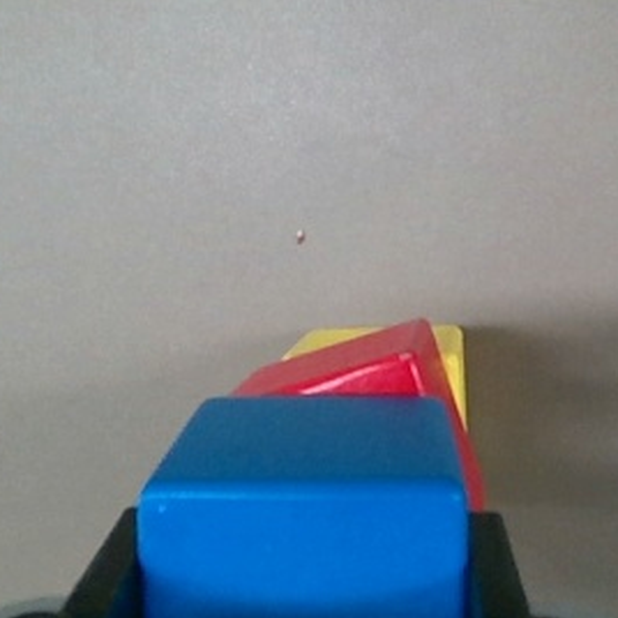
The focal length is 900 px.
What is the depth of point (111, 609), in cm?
12.5
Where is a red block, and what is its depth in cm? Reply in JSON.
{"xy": [395, 360], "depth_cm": 18.0}
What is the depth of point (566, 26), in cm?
27.3
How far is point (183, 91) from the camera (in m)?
0.29
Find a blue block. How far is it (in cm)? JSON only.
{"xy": [303, 526], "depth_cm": 13.1}
